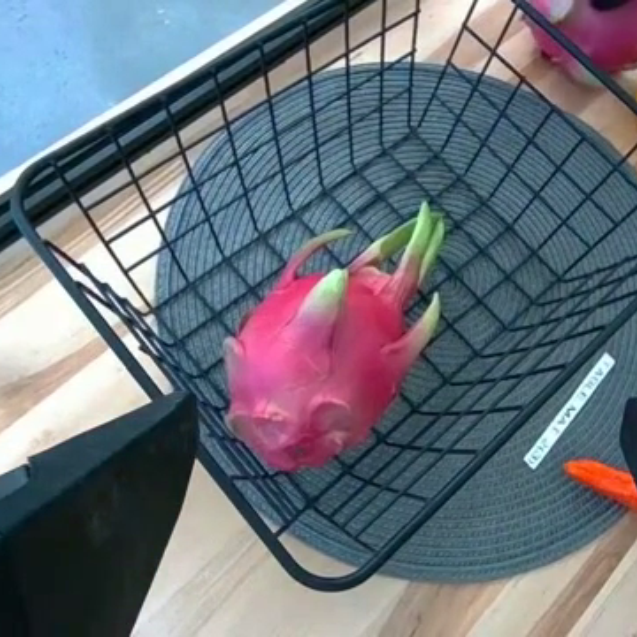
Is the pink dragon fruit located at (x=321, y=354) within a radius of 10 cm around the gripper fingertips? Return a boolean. false
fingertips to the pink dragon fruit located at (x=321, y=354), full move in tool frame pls Move 3.4 cm left, 5.1 cm down and 15.3 cm forward.
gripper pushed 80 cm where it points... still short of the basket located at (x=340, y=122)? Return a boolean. false
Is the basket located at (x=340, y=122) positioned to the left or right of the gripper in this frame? Going by the photo, left.
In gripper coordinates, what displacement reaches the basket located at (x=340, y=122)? In the end effector's frame, the offset from the fingertips to the basket located at (x=340, y=122) is 3.3 cm left, 5.0 cm up and 35.4 cm forward.
